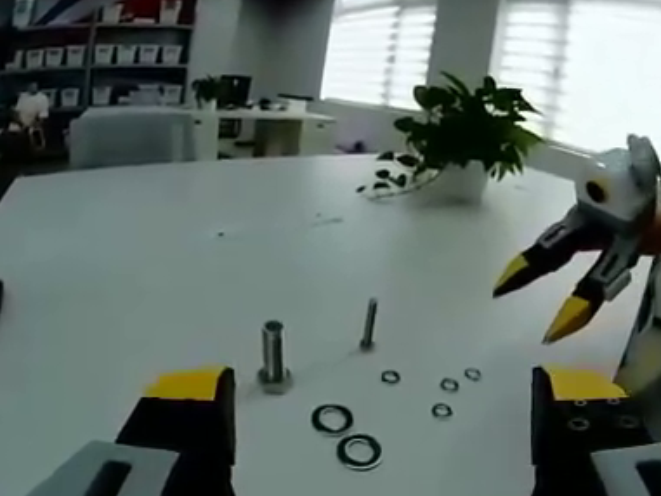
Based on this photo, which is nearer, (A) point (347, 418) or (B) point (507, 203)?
(A) point (347, 418)

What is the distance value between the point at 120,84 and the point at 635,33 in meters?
5.153

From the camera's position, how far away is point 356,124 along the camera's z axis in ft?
11.769

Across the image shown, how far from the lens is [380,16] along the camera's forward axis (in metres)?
3.207

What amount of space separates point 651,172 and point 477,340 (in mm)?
277

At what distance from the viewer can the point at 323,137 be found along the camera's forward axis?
10.306 feet

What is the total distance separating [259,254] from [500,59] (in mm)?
2543

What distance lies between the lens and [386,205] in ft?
2.962

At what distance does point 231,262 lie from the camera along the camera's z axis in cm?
53.7

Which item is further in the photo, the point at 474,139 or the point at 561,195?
the point at 561,195

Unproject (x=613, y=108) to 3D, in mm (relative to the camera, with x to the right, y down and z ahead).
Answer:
(1716, -827, 1625)

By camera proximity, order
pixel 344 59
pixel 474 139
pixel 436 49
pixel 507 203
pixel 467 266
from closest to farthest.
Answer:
1. pixel 467 266
2. pixel 474 139
3. pixel 507 203
4. pixel 436 49
5. pixel 344 59

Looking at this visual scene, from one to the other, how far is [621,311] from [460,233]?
0.390 metres

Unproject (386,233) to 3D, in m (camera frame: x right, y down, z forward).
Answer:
(0.111, -0.029, 0.728)

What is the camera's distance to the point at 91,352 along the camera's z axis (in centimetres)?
30.8

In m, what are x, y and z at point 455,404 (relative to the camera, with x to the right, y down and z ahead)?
(0.114, 0.153, 0.313)

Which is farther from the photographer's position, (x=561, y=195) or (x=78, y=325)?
(x=561, y=195)

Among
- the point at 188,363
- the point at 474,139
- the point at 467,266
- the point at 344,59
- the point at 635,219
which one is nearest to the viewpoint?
the point at 635,219

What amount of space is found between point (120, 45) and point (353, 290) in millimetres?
4758

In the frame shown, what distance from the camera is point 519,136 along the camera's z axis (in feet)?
2.870

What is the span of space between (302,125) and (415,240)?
8.204ft

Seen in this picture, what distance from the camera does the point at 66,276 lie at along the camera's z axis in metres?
0.419

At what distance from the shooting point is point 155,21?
3.672 meters
